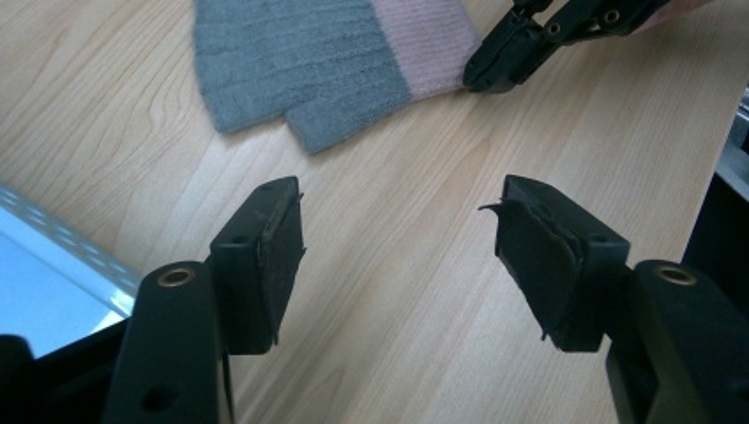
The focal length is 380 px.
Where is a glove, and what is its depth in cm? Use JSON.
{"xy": [325, 62], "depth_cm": 20.9}
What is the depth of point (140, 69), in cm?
21.0
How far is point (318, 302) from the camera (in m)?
0.183
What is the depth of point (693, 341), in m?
0.054
